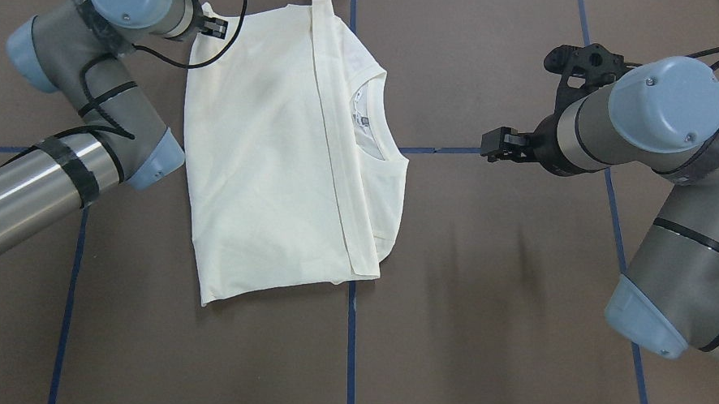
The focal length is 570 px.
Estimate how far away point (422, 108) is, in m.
0.932
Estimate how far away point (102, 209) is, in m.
0.857
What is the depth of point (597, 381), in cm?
77.8
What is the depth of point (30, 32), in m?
0.617
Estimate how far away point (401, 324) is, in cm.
80.1
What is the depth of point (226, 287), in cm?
79.4
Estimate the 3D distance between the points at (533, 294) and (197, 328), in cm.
48.1
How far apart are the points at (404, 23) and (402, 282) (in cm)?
46.0
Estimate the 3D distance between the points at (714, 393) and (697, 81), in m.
0.520
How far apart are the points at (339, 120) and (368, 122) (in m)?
0.046
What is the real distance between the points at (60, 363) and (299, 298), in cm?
33.6
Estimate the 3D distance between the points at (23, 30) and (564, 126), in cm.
58.8
